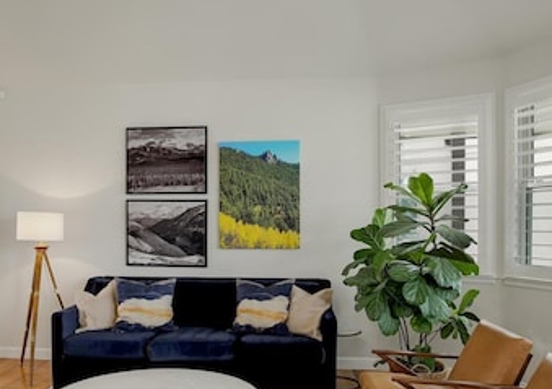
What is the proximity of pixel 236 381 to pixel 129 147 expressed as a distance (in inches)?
110

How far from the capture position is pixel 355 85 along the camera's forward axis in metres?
4.88

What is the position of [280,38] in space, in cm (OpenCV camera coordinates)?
(3, -134, 449)

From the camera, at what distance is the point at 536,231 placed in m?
3.97

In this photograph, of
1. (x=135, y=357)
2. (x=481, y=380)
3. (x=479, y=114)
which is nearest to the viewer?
(x=481, y=380)

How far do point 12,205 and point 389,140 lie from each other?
12.6ft

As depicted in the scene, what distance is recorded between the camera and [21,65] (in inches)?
190

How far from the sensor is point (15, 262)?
16.1ft

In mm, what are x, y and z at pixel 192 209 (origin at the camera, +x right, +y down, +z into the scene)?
(-830, 158, 4833)

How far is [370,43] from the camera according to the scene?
177 inches

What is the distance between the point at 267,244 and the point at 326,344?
130cm

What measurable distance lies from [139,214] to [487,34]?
11.2ft

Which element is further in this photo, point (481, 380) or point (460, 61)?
point (460, 61)

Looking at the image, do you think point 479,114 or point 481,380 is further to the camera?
point 479,114

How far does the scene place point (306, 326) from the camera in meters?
3.94

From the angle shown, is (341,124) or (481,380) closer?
(481,380)

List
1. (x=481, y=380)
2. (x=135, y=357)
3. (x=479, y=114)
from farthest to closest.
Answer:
(x=479, y=114) → (x=135, y=357) → (x=481, y=380)

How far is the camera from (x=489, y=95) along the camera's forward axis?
440 centimetres

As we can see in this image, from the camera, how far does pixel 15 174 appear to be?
500 cm

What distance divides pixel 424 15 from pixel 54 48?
3250mm

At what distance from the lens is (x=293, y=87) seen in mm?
4919

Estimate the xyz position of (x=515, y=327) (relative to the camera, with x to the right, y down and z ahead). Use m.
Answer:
(1.95, 1.11, 4.06)

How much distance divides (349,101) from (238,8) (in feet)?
4.42
